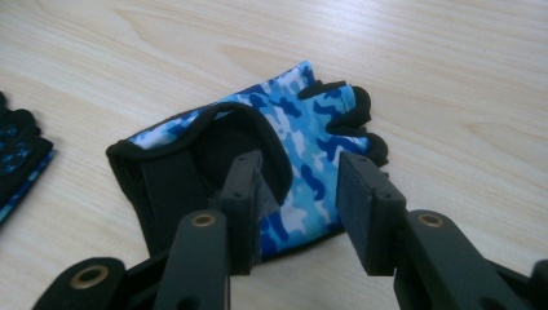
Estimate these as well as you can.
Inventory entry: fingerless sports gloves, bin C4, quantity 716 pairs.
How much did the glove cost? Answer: Can't tell from the photo.
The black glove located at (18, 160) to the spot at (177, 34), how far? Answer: about 112 mm
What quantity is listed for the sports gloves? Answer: The listed quantity is 716 pairs.
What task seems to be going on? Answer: Picking up a glove.
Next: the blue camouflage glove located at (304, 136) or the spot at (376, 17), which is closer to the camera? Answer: the blue camouflage glove located at (304, 136)
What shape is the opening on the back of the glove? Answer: It is a rounded, arch-like opening.
